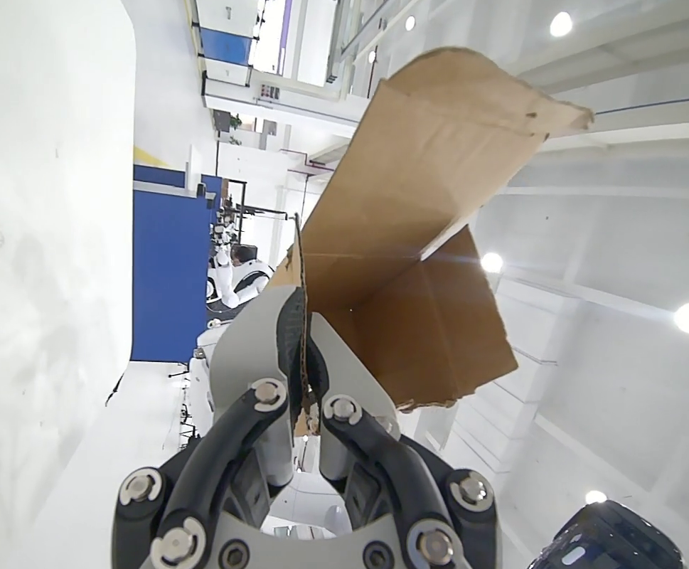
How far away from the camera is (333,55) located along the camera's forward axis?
7.028 metres

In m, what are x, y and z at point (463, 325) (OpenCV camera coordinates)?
(0.066, 0.023, 0.195)

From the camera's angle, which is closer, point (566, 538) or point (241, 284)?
point (566, 538)

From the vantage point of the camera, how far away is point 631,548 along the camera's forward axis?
0.442m

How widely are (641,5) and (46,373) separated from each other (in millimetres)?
5608

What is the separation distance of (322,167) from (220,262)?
6.291 meters

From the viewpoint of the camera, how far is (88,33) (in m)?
0.366

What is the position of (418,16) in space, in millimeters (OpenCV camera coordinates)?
(1281, -4665, 6352)

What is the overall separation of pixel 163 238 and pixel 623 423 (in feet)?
18.150

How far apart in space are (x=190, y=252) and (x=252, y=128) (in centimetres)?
709.1

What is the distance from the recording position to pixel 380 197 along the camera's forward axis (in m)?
0.138

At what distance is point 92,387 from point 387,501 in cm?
53.6

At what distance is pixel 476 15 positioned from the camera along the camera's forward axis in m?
5.488

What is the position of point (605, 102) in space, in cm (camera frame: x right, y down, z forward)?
(343.5, -240.4, 484.8)

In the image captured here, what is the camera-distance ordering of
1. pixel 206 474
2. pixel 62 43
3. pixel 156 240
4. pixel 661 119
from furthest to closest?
pixel 661 119 → pixel 156 240 → pixel 62 43 → pixel 206 474

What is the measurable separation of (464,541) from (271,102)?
7.518 meters

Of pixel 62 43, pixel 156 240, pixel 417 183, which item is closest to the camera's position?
pixel 417 183

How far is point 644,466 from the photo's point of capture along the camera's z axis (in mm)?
4031

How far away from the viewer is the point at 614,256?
464.8 cm

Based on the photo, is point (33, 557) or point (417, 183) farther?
point (33, 557)

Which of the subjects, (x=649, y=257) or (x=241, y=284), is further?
(x=649, y=257)

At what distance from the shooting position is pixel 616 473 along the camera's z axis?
4266 millimetres

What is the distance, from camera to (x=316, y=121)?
6.750 metres
